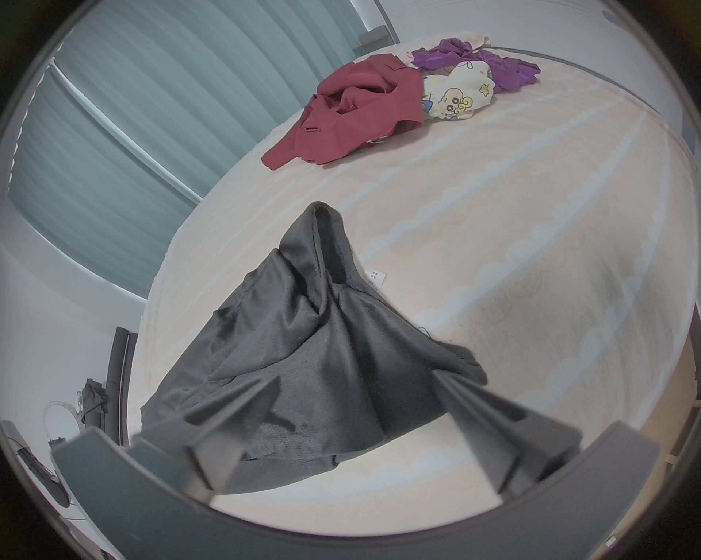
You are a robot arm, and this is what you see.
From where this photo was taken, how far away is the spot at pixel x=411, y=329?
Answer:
10.5 centimetres
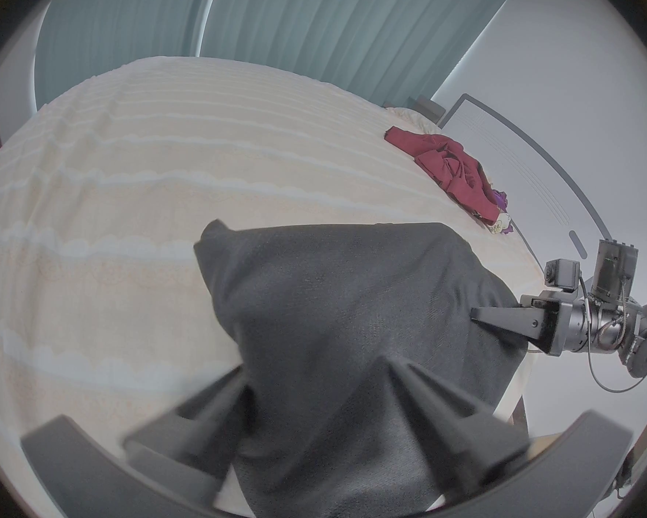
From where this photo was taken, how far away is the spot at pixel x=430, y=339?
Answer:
13.7 centimetres
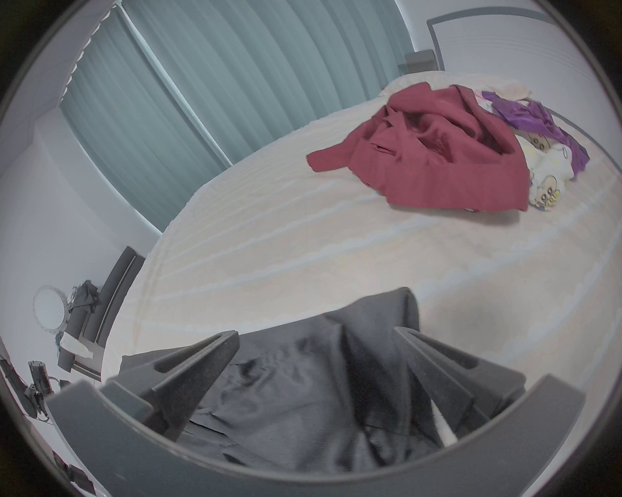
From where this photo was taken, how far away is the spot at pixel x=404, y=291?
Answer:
11.3 centimetres
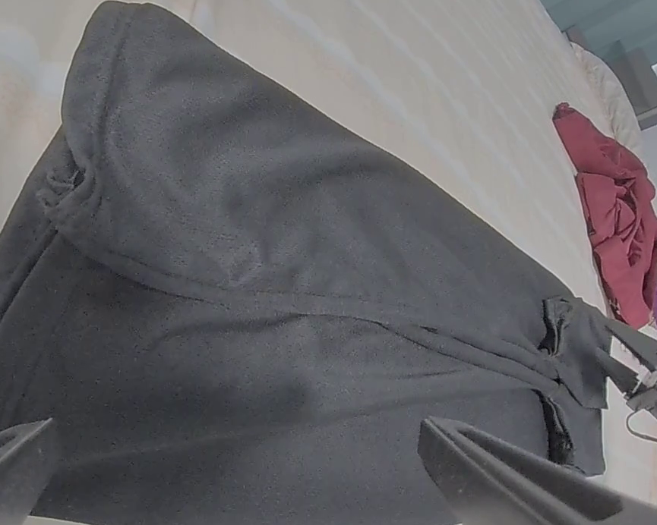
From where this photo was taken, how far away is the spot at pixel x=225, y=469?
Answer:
13.3 centimetres
